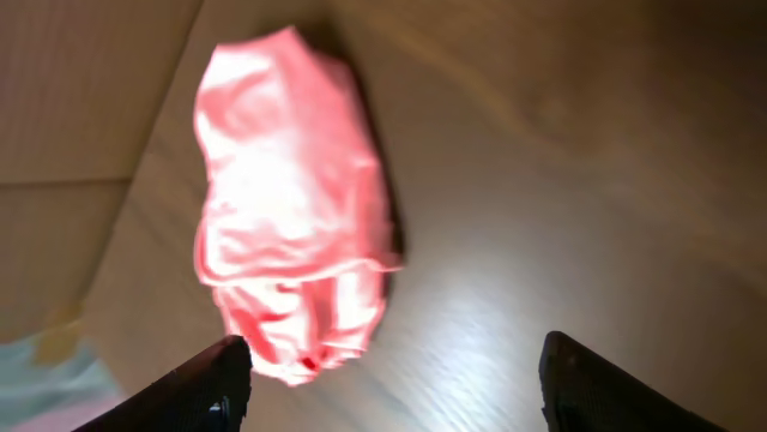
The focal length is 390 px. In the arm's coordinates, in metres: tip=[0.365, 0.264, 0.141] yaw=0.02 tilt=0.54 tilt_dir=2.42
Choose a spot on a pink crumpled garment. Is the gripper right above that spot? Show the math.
Pink crumpled garment: pixel (294, 191)
Going straight down, the gripper lands at: (485, 251)
Offset right in the picture ≈ -0.103 m
Offset up in the picture ≈ 0.035 m
Picture right, in the arm's axes = (cos(yaw), sin(yaw)) = (cos(0.02), sin(0.02)) = (1.000, 0.020)
Picture up, in the arm's axes = (-sin(yaw), cos(yaw)) = (-0.020, 1.000)
Move = offset right * picture right + offset up * picture up = -0.103 * (1.000, 0.020) + 0.035 * (-0.020, 1.000) = (-0.104, 0.033) m
Target = tip + move = (0.365, 0.264) + (-0.104, 0.033) = (0.261, 0.297) m
Length of the move = sqrt((-0.104)^2 + 0.033^2) = 0.109 m
Lined up (within 0.02 m)? 0.109 >= 0.02, so no
